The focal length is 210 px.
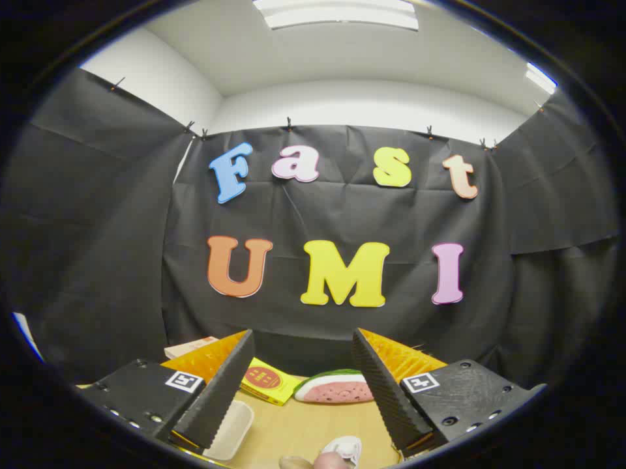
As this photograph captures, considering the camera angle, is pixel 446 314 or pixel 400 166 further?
pixel 400 166

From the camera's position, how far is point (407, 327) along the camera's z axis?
0.75 meters

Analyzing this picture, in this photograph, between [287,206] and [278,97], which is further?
[278,97]

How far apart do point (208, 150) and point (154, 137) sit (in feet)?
1.32

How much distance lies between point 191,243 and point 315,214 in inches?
25.55

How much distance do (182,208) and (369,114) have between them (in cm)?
139.7

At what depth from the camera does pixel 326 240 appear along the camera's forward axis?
89.4 centimetres

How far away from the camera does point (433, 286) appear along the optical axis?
0.78m

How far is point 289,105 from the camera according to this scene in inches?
53.66

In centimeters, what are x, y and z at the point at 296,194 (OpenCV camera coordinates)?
(-7.7, -21.5, 96.6)

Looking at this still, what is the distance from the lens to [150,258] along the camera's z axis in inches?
32.91

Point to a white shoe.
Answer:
(345, 448)

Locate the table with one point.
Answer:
(304,426)

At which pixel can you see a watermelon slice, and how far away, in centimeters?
[336, 387], 46.1 centimeters

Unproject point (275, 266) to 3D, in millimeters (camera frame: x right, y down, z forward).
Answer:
(-162, 159, 888)

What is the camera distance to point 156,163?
87.2cm

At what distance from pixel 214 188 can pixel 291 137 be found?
21.52 inches

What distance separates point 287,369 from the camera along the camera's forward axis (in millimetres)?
732

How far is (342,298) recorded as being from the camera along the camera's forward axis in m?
0.82

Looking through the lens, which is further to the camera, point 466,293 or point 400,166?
point 400,166
